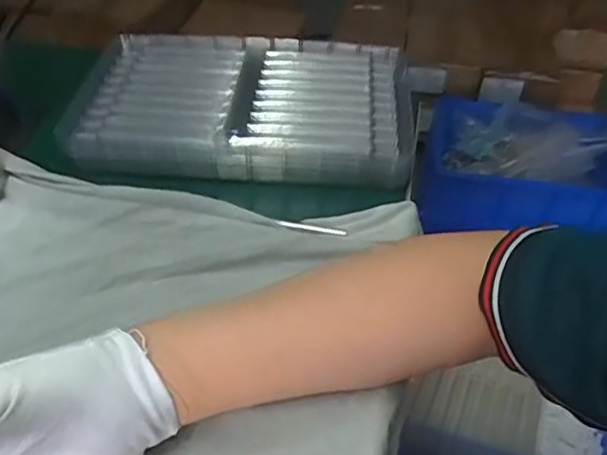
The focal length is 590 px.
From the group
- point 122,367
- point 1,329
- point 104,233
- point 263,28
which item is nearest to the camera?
point 122,367

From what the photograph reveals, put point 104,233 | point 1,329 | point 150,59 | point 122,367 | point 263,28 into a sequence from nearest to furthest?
point 122,367
point 1,329
point 104,233
point 150,59
point 263,28

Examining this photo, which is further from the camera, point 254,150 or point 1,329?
point 254,150

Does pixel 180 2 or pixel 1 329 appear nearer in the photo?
pixel 1 329

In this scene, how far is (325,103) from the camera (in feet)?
1.595

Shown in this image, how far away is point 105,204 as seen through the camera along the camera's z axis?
1.420 feet

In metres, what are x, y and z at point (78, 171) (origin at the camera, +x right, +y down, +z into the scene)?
(-0.181, -0.045, 0.473)

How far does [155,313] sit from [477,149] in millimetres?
1077

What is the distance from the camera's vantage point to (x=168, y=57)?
55.4 cm

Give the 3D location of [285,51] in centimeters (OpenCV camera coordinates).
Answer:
(-1.7, -16.8, 56.1)

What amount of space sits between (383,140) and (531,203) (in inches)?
36.58

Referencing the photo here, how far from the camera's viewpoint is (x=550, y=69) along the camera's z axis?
1.688 m

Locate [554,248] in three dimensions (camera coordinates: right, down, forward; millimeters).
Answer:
(126, 11, 296)

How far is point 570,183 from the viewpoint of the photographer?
1.239 metres

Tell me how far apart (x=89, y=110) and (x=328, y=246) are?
25.0 cm

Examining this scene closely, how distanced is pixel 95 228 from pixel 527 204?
107.7cm

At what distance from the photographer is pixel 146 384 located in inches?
11.41

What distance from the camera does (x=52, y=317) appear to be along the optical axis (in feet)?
1.271

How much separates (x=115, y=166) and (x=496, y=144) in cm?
105.8

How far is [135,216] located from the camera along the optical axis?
16.76 inches

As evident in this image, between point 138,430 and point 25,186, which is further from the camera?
point 25,186

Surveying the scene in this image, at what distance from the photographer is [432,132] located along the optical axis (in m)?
1.286

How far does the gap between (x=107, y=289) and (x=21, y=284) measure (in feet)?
0.193
